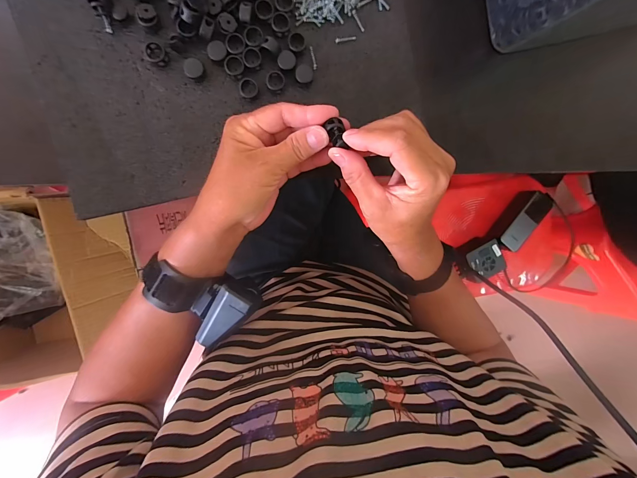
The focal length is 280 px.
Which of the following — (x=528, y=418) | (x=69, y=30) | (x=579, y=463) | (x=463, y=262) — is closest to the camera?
(x=579, y=463)

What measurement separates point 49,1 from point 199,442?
37.2 centimetres

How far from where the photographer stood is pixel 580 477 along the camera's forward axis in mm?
180

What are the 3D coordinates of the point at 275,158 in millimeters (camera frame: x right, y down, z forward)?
(-33, -62, 216)

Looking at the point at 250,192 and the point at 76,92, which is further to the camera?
the point at 76,92

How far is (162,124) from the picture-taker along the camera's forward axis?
0.257 m

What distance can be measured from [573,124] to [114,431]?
1.882ft

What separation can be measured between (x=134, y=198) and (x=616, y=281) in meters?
1.060

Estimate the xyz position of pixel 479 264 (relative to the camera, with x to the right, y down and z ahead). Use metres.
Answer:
(0.335, 0.053, 0.585)

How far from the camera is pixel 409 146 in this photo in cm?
19.2

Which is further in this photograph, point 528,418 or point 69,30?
point 69,30

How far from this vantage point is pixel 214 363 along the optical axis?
257mm

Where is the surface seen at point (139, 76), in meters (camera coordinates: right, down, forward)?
(-0.160, -0.145, 0.252)

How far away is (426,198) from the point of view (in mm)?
210

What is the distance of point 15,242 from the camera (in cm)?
42.6

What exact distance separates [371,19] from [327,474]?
0.370m

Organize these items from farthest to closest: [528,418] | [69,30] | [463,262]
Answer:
1. [463,262]
2. [69,30]
3. [528,418]

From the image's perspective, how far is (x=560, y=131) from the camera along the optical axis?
34.3cm

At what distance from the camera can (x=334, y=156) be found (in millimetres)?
219

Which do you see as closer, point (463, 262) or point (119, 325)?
point (119, 325)

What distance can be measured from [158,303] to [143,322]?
0.025m

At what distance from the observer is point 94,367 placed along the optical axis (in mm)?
244

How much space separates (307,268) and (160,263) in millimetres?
218
